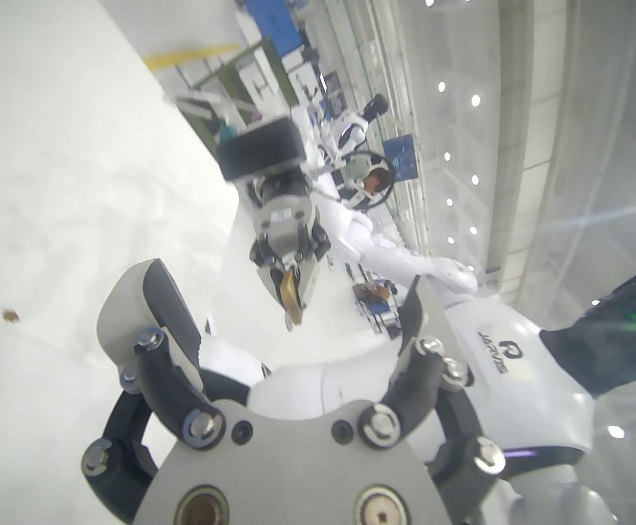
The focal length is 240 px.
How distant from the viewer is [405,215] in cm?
572.9

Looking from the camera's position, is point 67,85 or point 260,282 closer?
point 67,85

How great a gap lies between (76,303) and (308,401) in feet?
1.410

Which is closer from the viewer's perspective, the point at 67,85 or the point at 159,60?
the point at 67,85

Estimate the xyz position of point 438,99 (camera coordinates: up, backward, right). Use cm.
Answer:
(301.8, -412.6, 250.8)

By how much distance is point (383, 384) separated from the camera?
44.6 centimetres

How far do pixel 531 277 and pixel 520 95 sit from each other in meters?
3.537

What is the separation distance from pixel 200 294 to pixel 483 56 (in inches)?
201.64

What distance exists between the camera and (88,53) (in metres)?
0.360

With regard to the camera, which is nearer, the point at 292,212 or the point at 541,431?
the point at 292,212

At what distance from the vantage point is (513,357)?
347 millimetres

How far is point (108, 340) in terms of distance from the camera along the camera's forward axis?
0.236ft

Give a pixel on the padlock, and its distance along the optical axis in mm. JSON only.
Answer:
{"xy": [289, 292], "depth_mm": 215}

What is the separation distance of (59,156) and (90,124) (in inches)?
3.64

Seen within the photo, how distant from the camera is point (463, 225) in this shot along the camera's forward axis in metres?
5.457

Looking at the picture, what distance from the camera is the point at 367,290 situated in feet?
18.125

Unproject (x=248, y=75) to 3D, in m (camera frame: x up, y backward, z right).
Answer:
(1.328, -1.609, -0.363)

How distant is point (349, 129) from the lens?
237.4 cm
